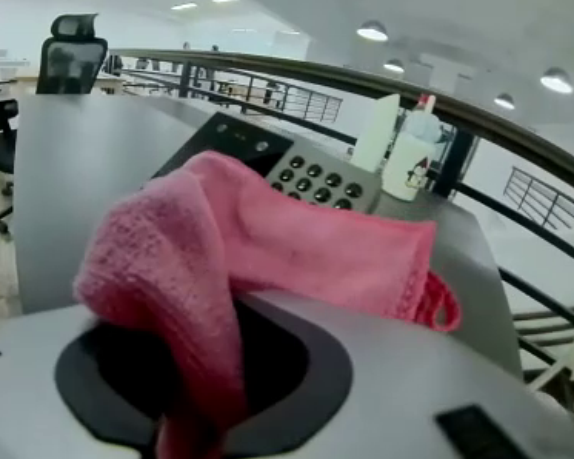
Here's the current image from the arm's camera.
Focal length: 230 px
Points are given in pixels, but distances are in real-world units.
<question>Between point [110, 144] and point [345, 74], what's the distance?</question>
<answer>about 30.2 inches</answer>
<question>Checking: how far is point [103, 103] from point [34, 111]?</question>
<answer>about 9.0 inches</answer>
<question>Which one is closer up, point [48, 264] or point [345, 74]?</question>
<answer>point [48, 264]</answer>
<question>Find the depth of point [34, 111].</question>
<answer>about 11.3 inches</answer>
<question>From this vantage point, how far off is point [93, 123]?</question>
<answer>about 13.5 inches</answer>
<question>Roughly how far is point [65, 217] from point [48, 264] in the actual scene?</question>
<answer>about 2.4 inches</answer>
